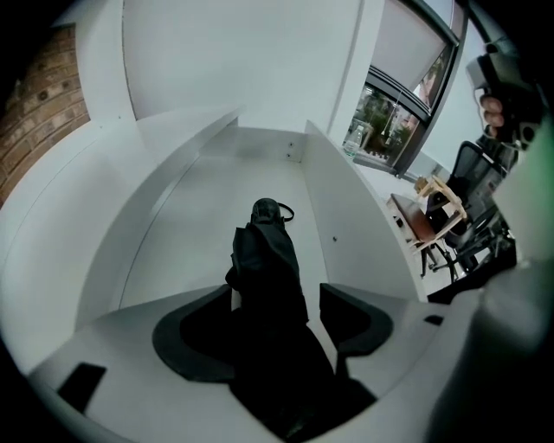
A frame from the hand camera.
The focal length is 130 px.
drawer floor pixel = (203, 229)
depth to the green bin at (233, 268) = not in view
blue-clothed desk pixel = not visible
